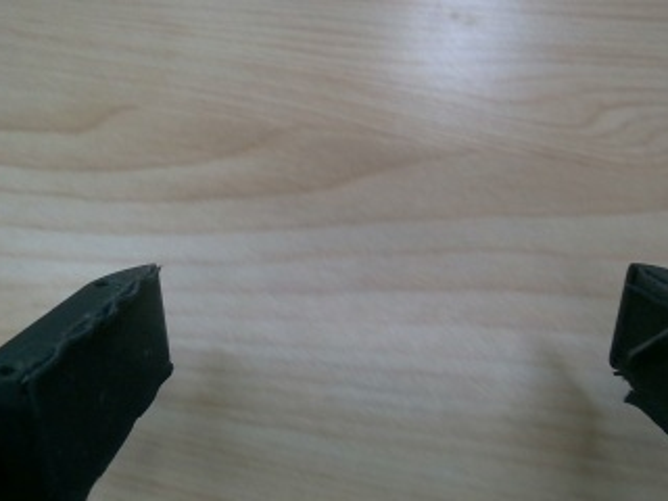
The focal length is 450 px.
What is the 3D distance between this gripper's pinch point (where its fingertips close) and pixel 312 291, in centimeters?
1.9

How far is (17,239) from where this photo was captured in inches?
4.97

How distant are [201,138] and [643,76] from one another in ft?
0.48

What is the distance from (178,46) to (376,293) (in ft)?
0.38

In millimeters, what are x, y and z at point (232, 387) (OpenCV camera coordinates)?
(-23, 32, 106)

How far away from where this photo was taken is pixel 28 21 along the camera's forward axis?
17.0 cm

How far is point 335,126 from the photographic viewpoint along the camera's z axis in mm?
141

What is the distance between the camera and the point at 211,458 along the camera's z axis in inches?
3.88

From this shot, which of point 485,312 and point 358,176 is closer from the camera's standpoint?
point 485,312

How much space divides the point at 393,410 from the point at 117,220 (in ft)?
0.29

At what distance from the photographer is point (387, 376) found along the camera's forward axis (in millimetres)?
105

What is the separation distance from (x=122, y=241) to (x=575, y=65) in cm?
15.3

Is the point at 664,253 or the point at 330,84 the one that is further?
the point at 330,84

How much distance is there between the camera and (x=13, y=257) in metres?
0.12

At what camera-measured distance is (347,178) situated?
0.13 meters

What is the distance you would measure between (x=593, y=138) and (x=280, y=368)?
4.49 inches

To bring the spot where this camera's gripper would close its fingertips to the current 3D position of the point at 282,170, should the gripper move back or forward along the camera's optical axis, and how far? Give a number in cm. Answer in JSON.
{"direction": "forward", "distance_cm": 2.2}

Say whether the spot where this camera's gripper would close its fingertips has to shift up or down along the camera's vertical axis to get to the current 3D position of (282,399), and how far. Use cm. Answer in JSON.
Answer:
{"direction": "down", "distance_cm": 2.6}

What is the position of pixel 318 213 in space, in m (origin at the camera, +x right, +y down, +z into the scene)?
(-0.004, -0.010, 0.126)

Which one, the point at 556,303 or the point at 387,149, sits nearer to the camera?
the point at 556,303

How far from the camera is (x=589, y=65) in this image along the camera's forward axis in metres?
0.15

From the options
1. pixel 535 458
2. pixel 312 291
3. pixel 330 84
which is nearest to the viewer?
pixel 535 458

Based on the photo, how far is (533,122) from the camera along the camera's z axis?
0.455ft

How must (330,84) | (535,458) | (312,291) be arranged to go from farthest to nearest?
(330,84), (312,291), (535,458)

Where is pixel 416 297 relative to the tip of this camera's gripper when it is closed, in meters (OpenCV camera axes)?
(0.008, 0.003, 0.002)

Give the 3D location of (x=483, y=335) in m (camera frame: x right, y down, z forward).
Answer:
(0.036, 0.021, 0.109)

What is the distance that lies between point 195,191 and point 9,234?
0.168 feet
